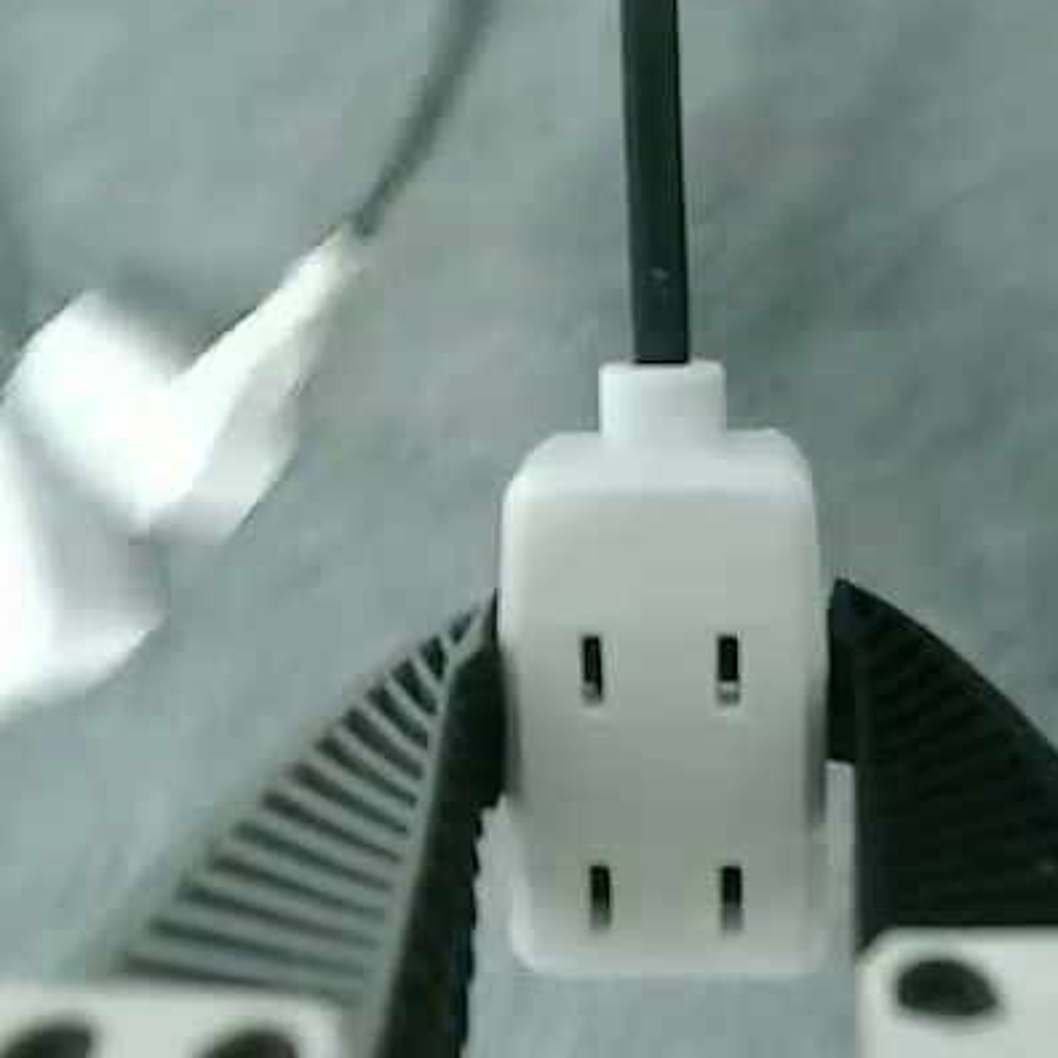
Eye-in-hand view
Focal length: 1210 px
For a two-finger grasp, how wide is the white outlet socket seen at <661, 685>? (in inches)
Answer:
About 1.2 in
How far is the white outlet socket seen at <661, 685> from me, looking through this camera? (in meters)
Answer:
About 0.116 m
